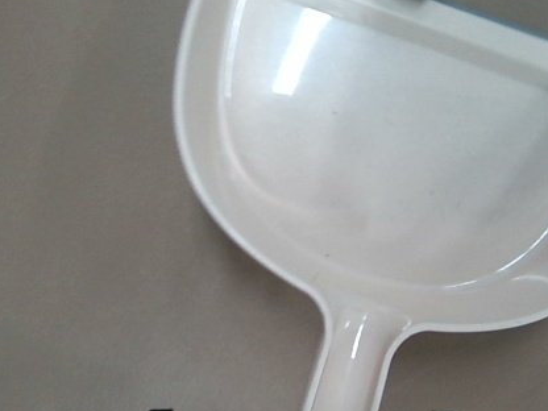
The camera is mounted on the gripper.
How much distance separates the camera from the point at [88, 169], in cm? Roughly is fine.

Along the camera's viewing axis, the point at [88, 169] is 28 cm out.

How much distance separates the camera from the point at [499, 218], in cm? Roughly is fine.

Along the camera's viewing axis, the point at [499, 218] is 26 cm out.

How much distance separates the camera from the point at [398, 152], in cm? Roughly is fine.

Along the camera's viewing axis, the point at [398, 152] is 27 cm out.

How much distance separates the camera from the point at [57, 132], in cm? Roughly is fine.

Along the camera's viewing axis, the point at [57, 132] is 28 cm out.

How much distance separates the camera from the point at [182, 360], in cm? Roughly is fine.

Along the camera's viewing axis, the point at [182, 360] is 27 cm out.

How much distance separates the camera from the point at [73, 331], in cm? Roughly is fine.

Along the camera's viewing axis, the point at [73, 331] is 27 cm out.

